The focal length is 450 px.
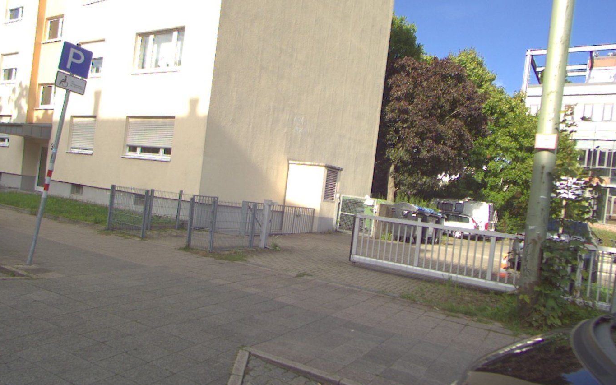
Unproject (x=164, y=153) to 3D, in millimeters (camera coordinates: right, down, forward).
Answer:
(-4655, -1201, 14324)

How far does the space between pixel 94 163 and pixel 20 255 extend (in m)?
10.1

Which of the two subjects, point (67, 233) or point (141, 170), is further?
point (141, 170)

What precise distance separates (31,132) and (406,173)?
18559mm

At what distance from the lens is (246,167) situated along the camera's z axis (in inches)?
585

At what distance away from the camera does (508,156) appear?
109 ft

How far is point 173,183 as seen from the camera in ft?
45.2

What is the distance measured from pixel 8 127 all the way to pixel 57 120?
197cm

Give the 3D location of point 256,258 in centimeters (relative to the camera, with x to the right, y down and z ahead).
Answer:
(-110, 135, 939)

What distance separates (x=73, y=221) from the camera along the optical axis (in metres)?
11.4

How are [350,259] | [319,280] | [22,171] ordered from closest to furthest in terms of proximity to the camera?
1. [319,280]
2. [350,259]
3. [22,171]

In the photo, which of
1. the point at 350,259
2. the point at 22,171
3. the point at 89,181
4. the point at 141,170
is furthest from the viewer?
the point at 22,171

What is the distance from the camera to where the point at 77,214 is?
12.2m

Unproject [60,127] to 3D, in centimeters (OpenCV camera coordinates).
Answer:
(-982, -246, 1739)

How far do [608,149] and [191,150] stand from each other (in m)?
38.4

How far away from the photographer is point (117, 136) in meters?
15.4

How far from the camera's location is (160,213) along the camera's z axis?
1406 cm

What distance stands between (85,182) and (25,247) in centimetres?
945

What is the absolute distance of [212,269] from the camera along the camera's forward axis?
25.1 feet

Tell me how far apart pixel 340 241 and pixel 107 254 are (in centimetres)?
758

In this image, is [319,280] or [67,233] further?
[67,233]

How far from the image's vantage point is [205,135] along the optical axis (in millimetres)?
13166

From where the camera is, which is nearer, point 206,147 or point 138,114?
point 206,147
